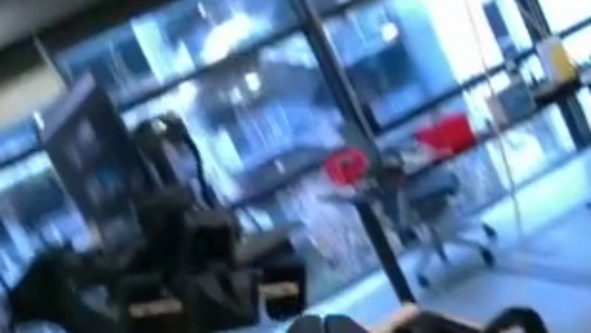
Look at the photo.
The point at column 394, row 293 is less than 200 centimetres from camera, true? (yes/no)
No.
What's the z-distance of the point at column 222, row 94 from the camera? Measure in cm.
372.6 centimetres.
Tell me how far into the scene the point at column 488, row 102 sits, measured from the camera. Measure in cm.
276.7 centimetres.
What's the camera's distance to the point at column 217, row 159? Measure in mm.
3731 millimetres.
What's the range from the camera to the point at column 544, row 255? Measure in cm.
324.9 centimetres.
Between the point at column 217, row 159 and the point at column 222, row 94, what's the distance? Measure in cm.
38.2 centimetres.
